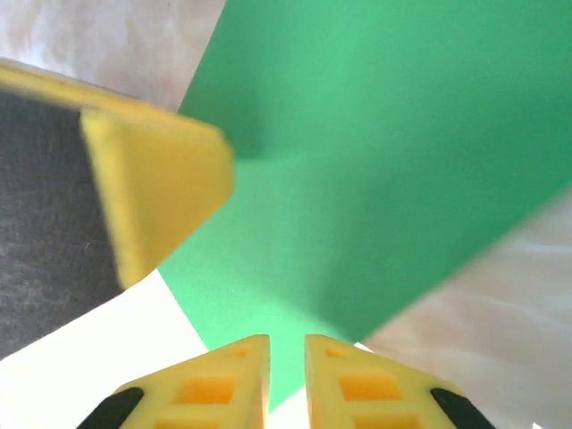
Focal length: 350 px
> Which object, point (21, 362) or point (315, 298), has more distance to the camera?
point (21, 362)
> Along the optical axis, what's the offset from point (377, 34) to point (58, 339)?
around 11.9 cm
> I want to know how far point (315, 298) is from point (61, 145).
around 7.5 cm
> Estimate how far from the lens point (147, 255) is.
around 6.6 cm
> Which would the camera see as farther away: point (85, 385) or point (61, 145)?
point (85, 385)
